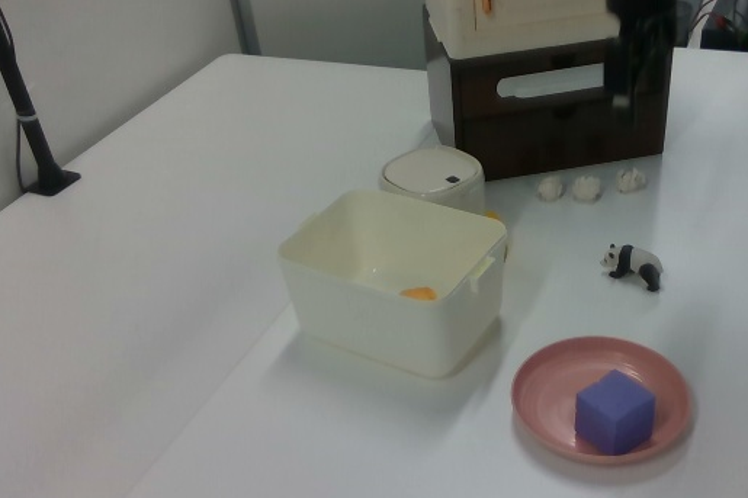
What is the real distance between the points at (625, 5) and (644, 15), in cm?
2.2
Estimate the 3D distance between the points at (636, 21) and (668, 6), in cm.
3.6
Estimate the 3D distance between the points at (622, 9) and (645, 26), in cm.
3.9
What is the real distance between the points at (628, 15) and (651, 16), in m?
0.024
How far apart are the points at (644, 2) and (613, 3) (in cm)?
3.4
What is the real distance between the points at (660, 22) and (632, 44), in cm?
6.8
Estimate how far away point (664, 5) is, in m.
0.914
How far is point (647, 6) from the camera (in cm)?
90.9
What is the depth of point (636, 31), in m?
0.928
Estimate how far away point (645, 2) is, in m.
0.906
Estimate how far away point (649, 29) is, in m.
0.955
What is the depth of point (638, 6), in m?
0.910
